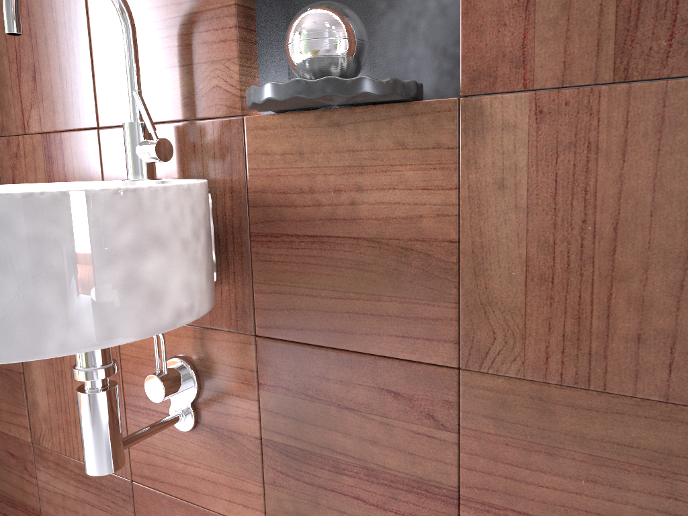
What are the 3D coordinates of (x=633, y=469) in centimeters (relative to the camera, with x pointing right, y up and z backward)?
(31, -22, -63)

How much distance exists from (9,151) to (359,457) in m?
0.88

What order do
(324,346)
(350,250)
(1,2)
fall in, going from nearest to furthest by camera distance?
(350,250)
(324,346)
(1,2)

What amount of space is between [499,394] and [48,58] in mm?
925

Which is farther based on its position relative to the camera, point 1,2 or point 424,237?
point 1,2

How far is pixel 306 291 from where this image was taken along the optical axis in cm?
82

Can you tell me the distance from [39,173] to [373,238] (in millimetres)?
705

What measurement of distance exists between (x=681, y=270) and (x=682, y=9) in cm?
24

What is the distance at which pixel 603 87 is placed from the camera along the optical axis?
59 centimetres

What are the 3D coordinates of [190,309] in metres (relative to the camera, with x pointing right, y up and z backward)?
(-0.18, -0.06, -0.71)

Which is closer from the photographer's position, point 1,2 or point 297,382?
point 297,382

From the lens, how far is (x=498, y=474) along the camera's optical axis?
710 mm

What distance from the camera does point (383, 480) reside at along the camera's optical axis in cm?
80

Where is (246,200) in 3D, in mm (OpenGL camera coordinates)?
(-139, 82, -850)

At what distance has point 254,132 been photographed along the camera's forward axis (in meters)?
0.82

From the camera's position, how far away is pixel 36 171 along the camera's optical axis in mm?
1104

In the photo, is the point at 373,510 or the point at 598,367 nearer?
the point at 598,367

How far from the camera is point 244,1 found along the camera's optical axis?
2.70 feet

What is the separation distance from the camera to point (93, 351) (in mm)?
810

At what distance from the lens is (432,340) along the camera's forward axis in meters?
0.73

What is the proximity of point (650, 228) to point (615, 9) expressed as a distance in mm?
213

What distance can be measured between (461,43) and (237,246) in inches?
16.5

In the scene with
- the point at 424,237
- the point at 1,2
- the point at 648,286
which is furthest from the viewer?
the point at 1,2
